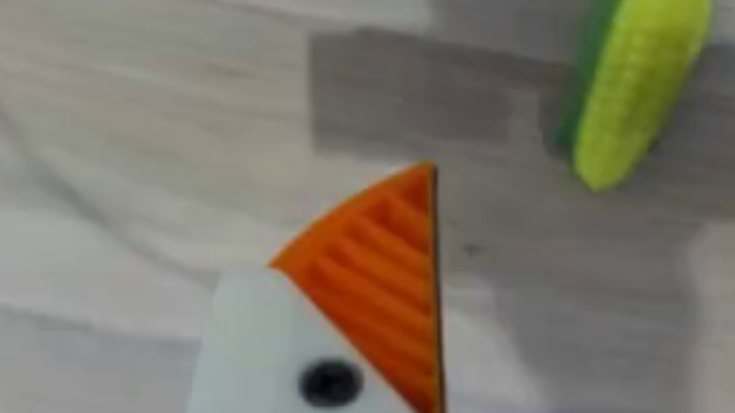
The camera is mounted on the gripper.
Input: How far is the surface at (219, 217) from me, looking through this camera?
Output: 30.6 centimetres
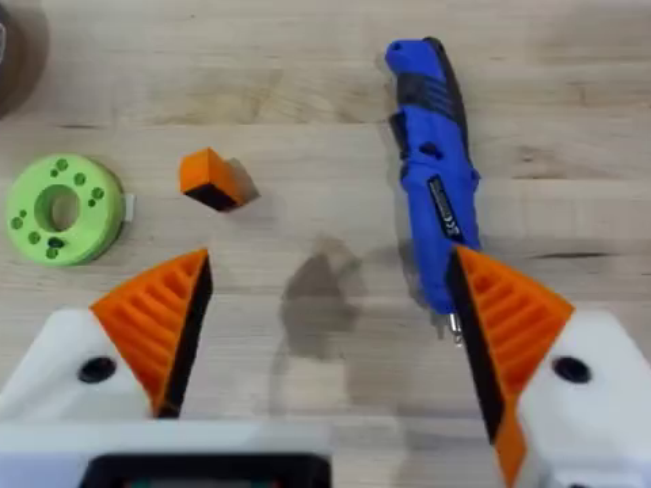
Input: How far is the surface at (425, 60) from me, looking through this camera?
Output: 36.0 centimetres
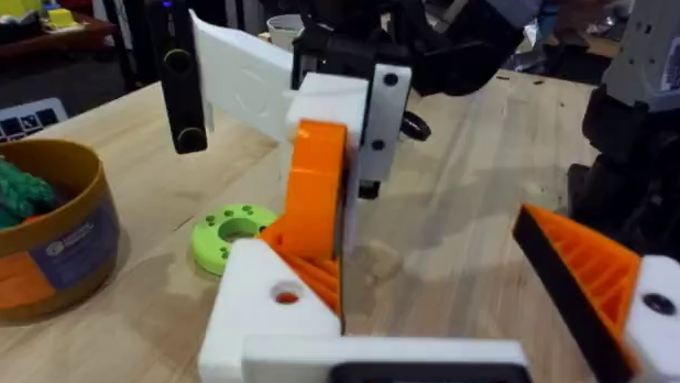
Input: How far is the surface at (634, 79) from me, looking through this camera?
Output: 36.5 centimetres
